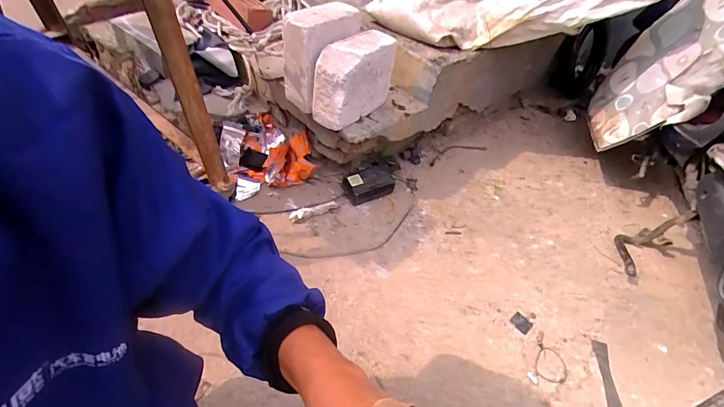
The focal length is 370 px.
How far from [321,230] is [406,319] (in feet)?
1.123

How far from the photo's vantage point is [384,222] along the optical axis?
1104 mm

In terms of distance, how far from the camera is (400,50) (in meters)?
1.090

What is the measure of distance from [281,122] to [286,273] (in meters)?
0.894

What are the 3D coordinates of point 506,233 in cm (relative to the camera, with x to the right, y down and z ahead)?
(43.9, 9.2, 112.7)

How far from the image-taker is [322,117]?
0.956 meters

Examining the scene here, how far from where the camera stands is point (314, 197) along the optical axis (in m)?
1.119

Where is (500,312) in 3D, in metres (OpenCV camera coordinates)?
(0.356, 0.280, 0.952)

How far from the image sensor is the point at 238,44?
114.3 cm

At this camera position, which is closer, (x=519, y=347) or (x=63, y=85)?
(x=63, y=85)

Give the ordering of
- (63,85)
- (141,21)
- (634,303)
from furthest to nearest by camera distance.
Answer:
(141,21) → (634,303) → (63,85)

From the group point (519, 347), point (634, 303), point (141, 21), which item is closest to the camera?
point (519, 347)

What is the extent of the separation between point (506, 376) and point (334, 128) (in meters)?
0.728

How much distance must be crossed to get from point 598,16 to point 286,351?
1270 millimetres

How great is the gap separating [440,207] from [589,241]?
1.520 feet

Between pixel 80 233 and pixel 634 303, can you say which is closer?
pixel 80 233

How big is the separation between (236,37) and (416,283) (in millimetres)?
916

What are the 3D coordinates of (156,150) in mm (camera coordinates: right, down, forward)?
(-134, -35, 243)

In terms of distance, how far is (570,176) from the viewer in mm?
1350

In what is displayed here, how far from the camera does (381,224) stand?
1098 millimetres

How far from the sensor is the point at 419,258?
1.040m

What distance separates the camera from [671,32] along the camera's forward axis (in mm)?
1085
